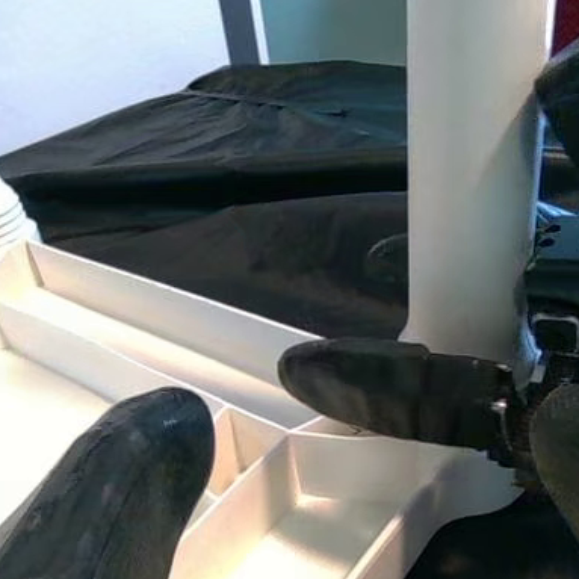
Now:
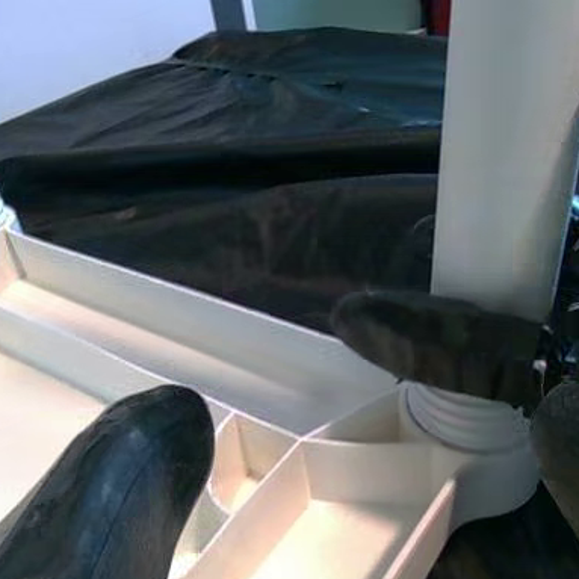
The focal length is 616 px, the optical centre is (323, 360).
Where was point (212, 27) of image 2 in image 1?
[226, 62]
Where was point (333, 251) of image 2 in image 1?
[332, 264]
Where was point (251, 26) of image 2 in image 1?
[264, 60]
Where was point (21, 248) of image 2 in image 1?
[40, 257]
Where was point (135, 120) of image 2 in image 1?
[149, 144]
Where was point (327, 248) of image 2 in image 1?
[326, 261]
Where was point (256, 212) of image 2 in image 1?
[260, 227]
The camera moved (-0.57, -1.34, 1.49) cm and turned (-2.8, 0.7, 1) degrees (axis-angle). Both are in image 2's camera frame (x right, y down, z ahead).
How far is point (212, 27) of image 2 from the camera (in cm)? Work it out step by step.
Match in image 1: (226, 62)
Lens distortion: small
Without the rotation = (226, 62) rotated by (2.8, -0.7, -1) degrees = (210, 25)
Parallax in x = 210 − 212 = -2 px, too small to triangulate
Estimated depth ≈ 82.5 cm
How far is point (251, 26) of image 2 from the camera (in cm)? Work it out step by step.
Match in image 1: (264, 60)
Lens distortion: small
Without the rotation = (264, 60) rotated by (2.8, -0.7, -1) degrees = (249, 23)
Parallax in y = 23 − 26 = -3 px, too small to triangulate
Estimated depth ≈ 89.0 cm
